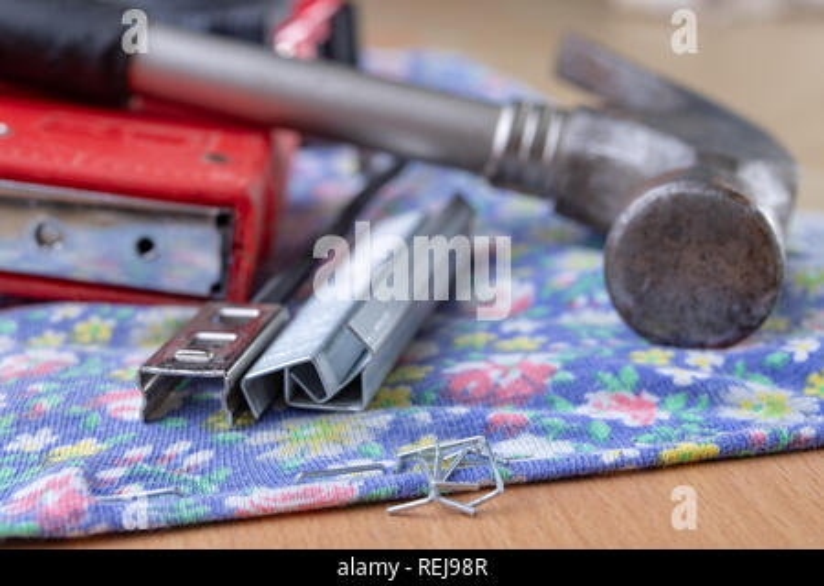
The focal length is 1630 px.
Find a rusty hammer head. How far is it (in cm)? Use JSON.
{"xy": [672, 202], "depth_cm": 27.9}
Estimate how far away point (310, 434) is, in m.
0.264
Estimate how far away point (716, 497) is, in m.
0.250
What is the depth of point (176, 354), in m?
0.265
